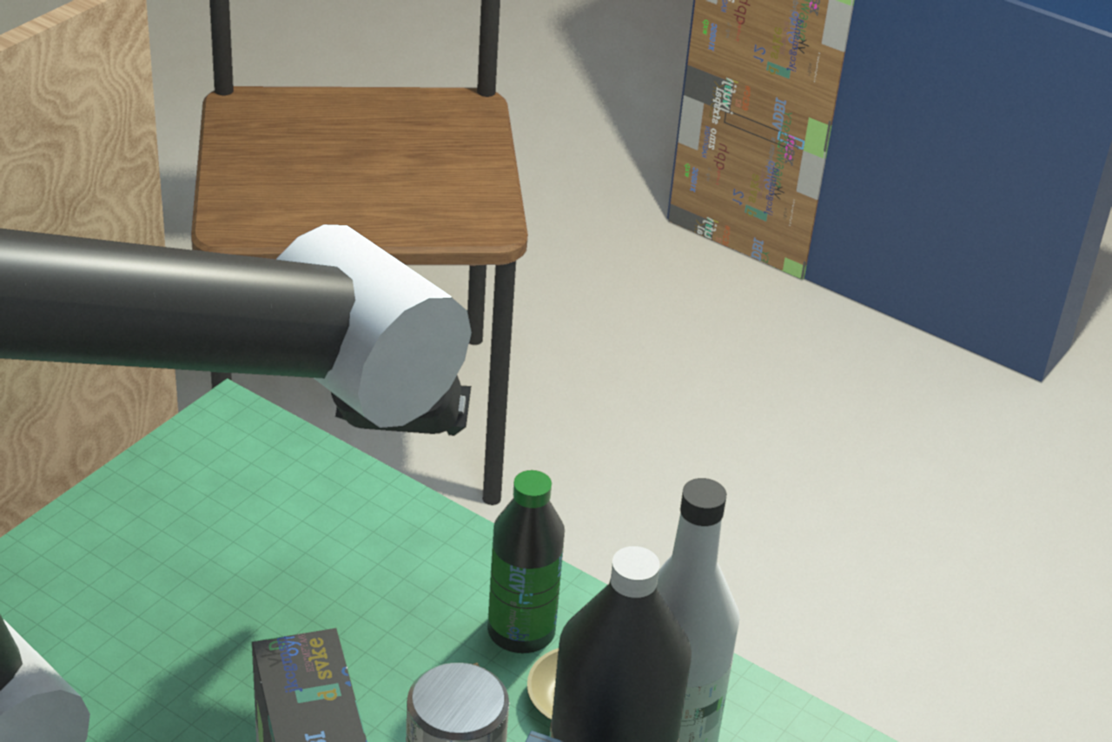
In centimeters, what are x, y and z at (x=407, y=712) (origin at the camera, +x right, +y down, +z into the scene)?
(-10.7, 24.6, 136.1)

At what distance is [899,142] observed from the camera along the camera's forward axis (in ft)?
9.848

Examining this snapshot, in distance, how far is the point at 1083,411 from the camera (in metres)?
3.020

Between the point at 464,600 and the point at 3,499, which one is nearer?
the point at 464,600

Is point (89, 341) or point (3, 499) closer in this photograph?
point (89, 341)

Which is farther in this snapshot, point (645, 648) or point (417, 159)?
point (417, 159)

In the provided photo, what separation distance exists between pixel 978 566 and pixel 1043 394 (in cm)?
44.3

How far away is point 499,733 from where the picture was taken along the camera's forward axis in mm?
1360

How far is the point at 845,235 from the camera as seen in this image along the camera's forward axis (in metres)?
3.154

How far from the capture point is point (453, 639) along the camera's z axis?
5.114 feet

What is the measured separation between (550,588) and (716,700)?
0.207m

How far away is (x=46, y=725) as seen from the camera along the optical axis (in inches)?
51.16

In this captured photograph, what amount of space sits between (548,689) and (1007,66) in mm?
1635

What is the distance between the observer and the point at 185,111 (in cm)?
355.3

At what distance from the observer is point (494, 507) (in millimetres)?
2754

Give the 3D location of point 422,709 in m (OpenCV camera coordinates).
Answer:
(-0.095, 0.242, 1.354)

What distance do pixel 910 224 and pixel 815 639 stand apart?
800 millimetres
